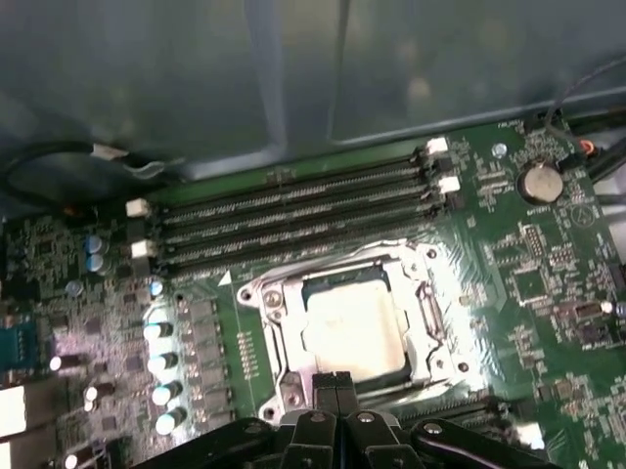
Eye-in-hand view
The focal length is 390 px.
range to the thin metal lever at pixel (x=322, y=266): 0.190 meters
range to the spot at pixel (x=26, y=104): 0.123 meters
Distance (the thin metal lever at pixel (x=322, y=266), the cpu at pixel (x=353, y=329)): 0.034 meters
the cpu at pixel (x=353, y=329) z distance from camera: 0.179 meters
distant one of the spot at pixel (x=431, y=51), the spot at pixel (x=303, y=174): The spot at pixel (x=303, y=174)
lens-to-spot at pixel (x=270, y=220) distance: 0.196 meters
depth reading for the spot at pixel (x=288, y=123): 0.170 meters
